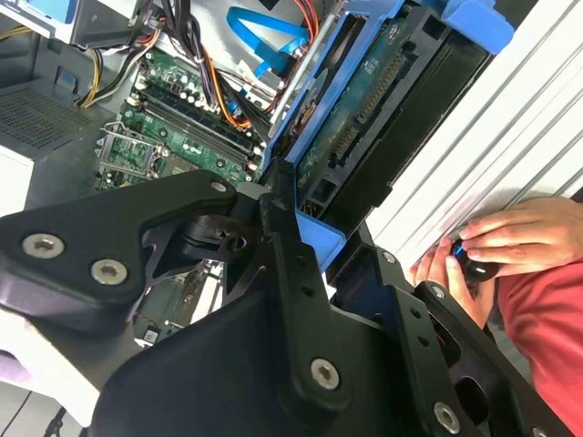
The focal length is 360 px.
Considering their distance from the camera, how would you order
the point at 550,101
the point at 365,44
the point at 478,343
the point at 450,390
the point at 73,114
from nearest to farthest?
the point at 450,390 < the point at 478,343 < the point at 365,44 < the point at 73,114 < the point at 550,101

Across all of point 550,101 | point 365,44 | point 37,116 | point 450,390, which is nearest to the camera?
point 450,390

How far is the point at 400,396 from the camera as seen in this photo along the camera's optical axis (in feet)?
0.236

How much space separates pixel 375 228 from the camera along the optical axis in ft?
1.639

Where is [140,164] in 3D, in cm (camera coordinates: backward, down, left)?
(-44.6, -6.5, 18.4)

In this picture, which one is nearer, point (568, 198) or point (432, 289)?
point (432, 289)

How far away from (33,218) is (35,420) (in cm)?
166.8

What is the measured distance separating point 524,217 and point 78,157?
0.513m

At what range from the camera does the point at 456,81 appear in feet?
0.323

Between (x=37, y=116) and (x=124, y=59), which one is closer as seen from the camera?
(x=37, y=116)

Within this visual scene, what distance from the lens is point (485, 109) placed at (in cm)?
41.5

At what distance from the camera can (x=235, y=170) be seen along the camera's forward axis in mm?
445

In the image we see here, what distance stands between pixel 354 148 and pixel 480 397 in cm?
7.8

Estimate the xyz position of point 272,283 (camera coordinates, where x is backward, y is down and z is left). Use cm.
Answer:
(-8.2, 1.5, 0.4)

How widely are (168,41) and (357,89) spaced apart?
337 millimetres

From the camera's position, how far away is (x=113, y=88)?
39.7 centimetres

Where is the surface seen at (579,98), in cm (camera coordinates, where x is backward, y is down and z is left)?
(-40.5, -13.4, -32.8)

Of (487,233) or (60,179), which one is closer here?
(60,179)

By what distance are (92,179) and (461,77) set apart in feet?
1.540

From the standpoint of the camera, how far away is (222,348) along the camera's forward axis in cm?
6.7

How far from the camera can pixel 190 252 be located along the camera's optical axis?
10.9 centimetres

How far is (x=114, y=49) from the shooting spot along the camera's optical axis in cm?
31.2
